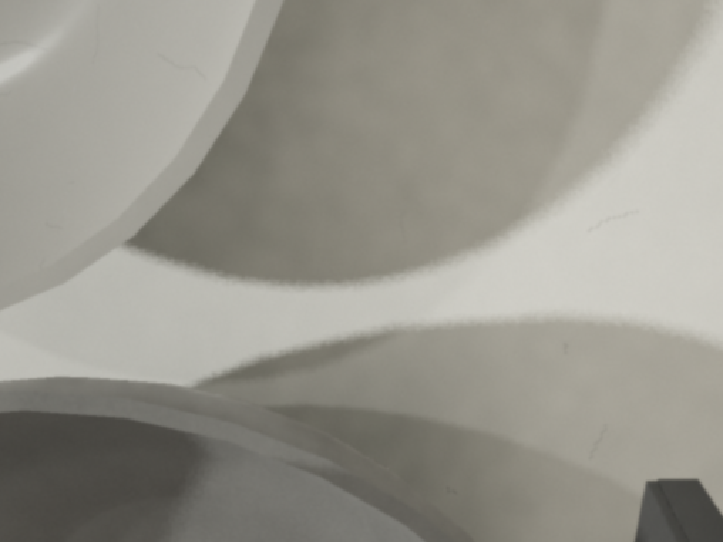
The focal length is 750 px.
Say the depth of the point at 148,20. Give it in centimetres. Around 11.6 centimetres
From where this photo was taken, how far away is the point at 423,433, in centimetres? Around 15.0 centimetres
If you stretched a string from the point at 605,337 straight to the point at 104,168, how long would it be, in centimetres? Around 9.2 centimetres
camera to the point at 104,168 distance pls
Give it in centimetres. Around 11.3 centimetres
